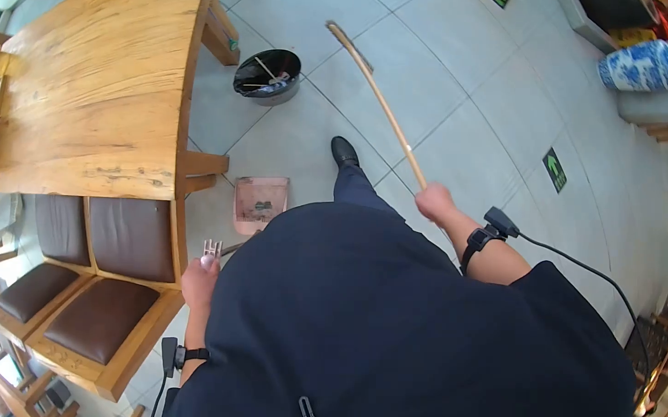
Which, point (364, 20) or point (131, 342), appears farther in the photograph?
point (364, 20)

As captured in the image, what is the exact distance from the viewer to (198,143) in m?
1.246

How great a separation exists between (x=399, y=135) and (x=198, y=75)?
3.346 ft

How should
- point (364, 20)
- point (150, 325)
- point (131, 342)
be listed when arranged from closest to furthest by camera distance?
point (131, 342) < point (150, 325) < point (364, 20)

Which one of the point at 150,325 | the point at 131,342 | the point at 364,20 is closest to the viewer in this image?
the point at 131,342

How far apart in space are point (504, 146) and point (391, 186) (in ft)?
2.521

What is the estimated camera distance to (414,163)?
2.152ft

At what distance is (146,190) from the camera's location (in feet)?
1.760

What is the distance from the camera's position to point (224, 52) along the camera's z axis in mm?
1021

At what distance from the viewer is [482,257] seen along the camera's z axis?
390 mm

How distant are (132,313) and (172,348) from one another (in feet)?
1.680

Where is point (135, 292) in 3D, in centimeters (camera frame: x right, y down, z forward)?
(-71.0, 29.7, 79.4)

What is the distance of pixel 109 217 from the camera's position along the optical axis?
814 millimetres

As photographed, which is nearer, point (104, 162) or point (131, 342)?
point (104, 162)

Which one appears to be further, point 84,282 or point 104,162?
point 84,282

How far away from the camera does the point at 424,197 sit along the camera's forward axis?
552mm

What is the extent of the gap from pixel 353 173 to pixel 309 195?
269mm

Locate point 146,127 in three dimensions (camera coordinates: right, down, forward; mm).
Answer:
(-419, -186, 512)

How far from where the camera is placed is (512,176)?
4.682 ft

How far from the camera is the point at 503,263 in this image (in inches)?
14.09

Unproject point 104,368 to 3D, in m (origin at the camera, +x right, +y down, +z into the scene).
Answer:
(-0.581, 0.405, 0.444)

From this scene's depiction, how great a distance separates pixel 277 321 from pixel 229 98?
1.246m

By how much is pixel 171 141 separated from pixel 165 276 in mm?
569
